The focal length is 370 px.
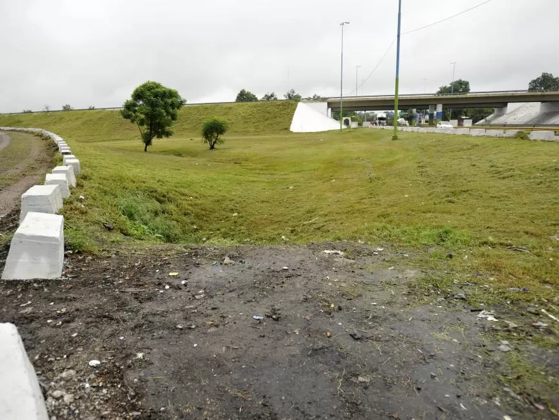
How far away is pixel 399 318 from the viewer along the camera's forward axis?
3.70m

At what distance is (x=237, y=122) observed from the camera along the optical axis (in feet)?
197

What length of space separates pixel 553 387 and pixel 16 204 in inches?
338

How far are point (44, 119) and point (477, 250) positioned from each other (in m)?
77.6

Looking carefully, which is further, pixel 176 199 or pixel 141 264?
pixel 176 199

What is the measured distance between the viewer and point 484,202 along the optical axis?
8.32m

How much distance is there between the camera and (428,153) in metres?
17.7

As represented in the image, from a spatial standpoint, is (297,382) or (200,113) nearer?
(297,382)

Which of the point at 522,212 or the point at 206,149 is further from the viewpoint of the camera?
the point at 206,149

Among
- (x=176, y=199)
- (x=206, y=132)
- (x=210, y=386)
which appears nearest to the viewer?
(x=210, y=386)

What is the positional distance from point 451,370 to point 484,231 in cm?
425

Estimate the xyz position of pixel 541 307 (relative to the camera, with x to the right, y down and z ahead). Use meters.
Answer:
(2.61, 0.97, 3.65)

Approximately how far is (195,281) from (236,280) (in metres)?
0.51

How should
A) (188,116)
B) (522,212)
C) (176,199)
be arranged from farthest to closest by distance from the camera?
(188,116)
(176,199)
(522,212)

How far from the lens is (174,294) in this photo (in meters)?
4.24

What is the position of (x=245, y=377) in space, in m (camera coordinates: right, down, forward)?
(-0.26, 1.29, 2.85)

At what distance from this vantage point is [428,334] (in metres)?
3.40

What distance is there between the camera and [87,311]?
3692 mm

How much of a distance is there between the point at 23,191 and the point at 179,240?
3.61m

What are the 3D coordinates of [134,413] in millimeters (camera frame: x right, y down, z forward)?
(-972, 1361, 2471)

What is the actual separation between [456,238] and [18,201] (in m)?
8.35

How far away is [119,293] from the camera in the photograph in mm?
4183

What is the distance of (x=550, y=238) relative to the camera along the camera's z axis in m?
5.58
